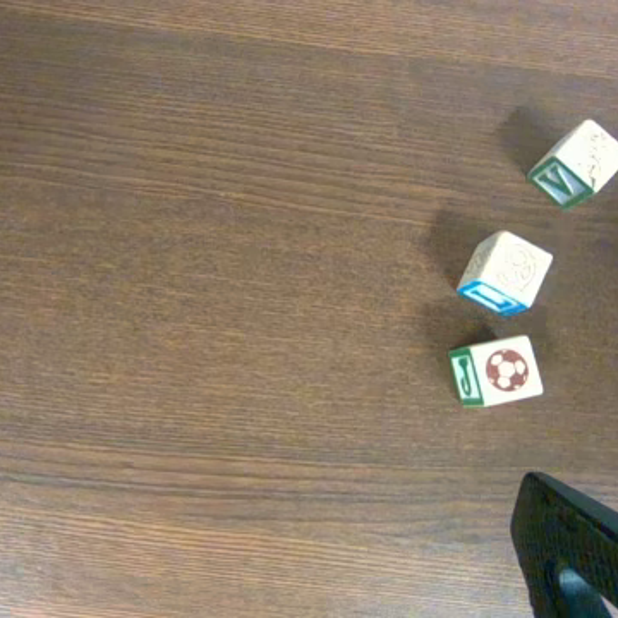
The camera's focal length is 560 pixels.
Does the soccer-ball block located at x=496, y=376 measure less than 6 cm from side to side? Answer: yes
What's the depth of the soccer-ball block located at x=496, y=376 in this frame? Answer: 27.3 cm
